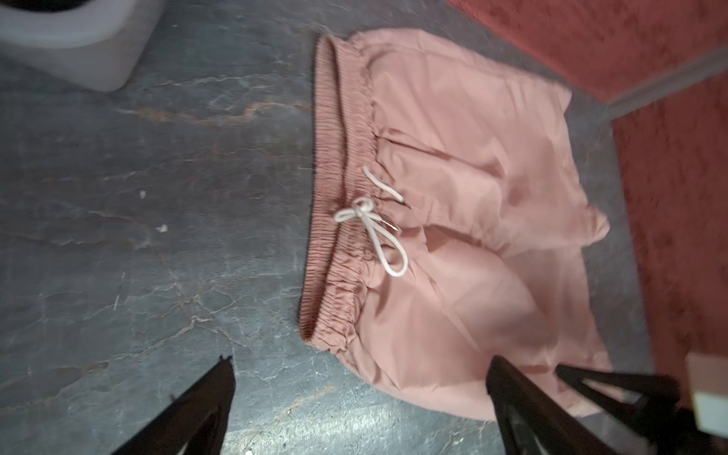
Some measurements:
Query: Using the camera axes x right, y down, z forward, what are the x, y, z coordinates of the white drawstring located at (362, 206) in inches?
Result: [0.1, -0.7, 9.9]
